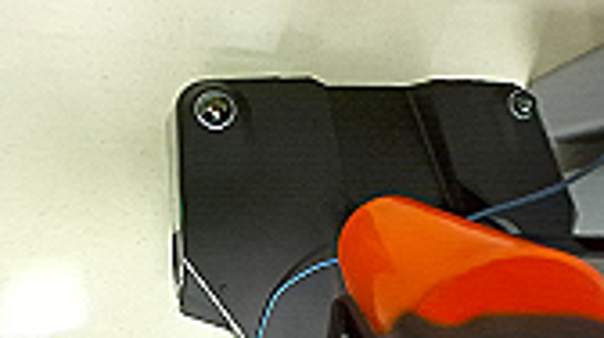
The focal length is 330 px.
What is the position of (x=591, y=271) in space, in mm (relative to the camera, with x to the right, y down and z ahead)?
(132, 47, 148)

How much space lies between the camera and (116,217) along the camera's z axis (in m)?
0.665

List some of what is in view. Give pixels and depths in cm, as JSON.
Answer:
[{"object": "orange bowl", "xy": [458, 264], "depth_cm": 15.9}]

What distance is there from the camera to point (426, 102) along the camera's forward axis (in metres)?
0.571

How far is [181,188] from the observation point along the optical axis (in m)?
0.420

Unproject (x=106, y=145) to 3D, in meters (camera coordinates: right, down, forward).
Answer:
(-0.410, -0.049, 0.682)

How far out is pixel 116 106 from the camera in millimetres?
699

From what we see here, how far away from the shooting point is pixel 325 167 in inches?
18.32

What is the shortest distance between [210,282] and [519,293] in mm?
334

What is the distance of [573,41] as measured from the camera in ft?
3.372

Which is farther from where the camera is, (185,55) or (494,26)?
(494,26)

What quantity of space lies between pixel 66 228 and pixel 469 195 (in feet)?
2.442

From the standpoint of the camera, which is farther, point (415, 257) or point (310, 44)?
point (310, 44)

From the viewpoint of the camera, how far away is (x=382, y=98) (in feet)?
1.917

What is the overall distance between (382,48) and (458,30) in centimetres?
25.4

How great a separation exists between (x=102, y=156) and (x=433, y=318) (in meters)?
0.719

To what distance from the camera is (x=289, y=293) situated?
40.5 cm

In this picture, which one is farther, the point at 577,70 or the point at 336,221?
the point at 577,70
